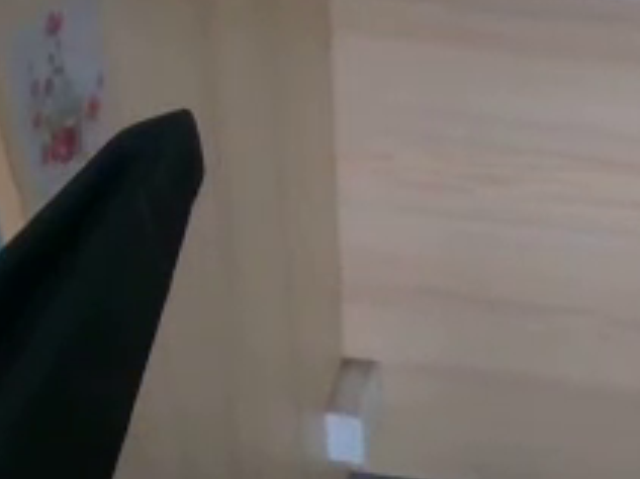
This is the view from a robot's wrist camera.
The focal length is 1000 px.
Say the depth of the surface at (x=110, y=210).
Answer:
4in
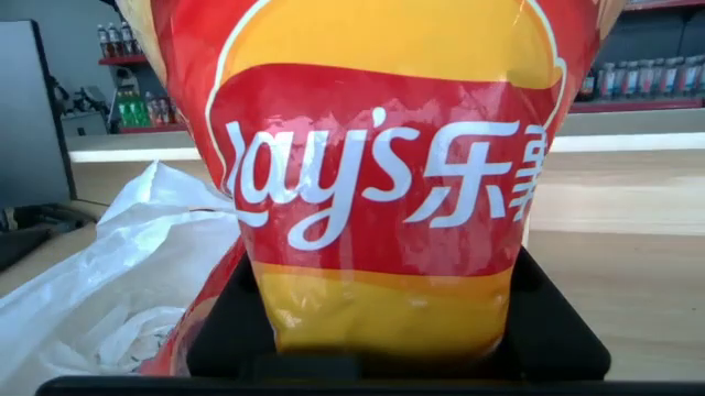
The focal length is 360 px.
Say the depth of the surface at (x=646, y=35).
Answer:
66in
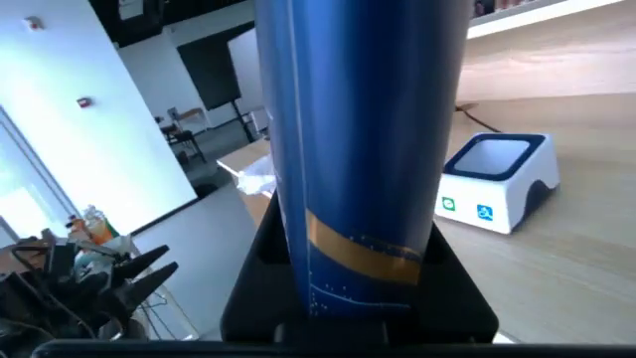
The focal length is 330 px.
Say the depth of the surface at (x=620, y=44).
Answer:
19in
